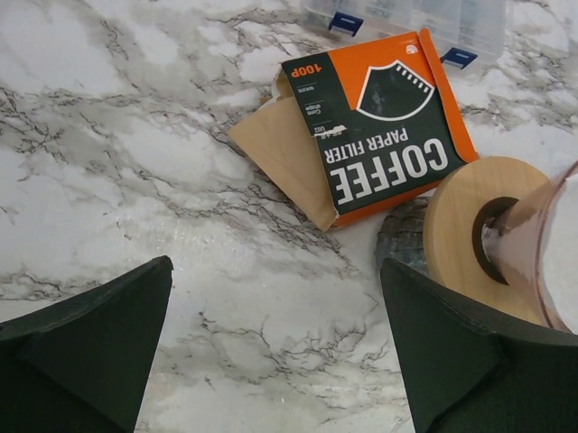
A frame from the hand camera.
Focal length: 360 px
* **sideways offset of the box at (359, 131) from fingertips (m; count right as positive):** +0.06
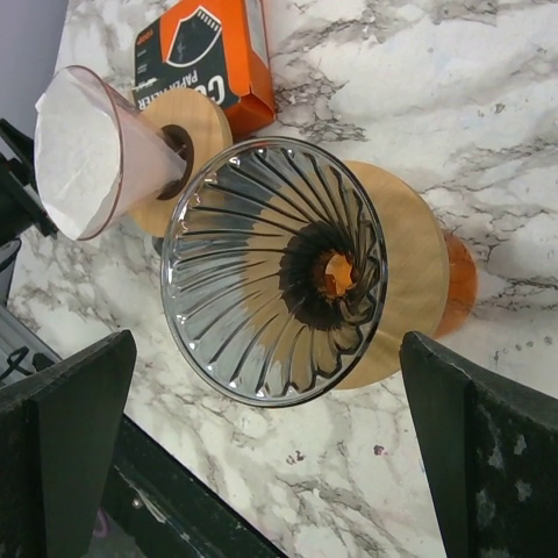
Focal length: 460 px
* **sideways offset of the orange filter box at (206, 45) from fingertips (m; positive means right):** -0.06
